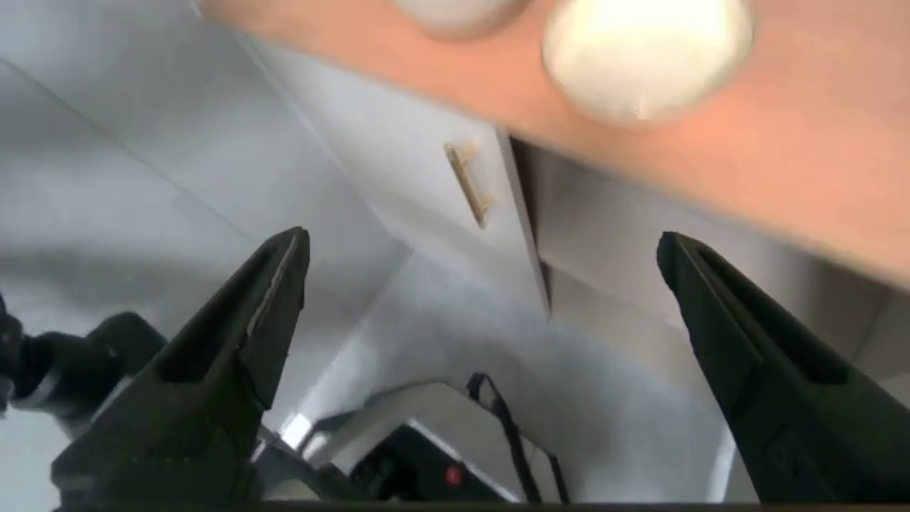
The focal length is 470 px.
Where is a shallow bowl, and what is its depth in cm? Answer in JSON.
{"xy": [647, 49], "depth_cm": 35.0}
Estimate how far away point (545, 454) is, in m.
0.814
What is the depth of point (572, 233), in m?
0.721
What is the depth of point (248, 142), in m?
0.705
